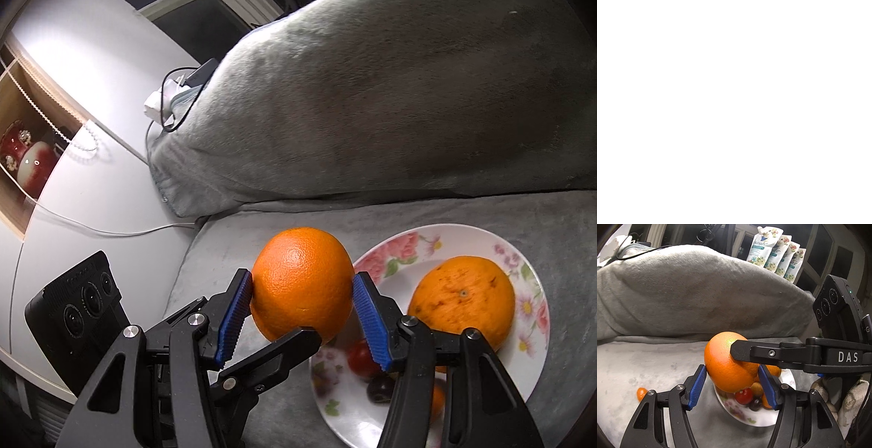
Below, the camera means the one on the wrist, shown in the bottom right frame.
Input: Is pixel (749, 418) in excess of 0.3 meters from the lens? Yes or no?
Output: No
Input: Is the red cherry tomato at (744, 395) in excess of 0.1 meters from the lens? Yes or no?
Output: Yes
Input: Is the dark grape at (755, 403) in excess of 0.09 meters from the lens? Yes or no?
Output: Yes
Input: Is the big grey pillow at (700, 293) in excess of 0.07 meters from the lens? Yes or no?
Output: Yes
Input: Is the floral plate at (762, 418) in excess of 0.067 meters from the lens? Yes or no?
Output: Yes
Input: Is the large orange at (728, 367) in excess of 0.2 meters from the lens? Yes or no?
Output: No
